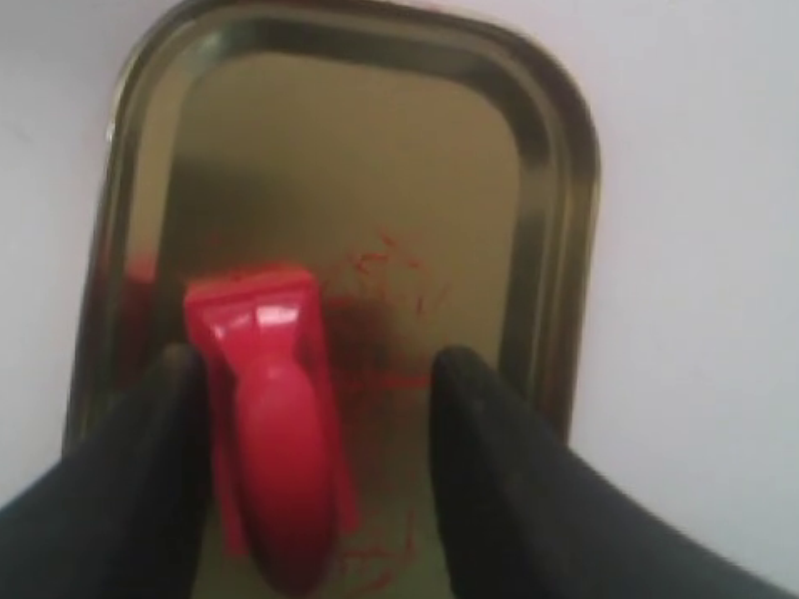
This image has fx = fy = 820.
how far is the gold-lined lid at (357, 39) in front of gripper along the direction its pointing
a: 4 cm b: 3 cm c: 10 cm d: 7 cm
a

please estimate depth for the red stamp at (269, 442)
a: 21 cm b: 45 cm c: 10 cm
c

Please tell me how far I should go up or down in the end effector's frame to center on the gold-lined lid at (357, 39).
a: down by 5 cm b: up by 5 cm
b

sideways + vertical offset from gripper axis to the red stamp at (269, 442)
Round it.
left by 1 cm, up by 1 cm

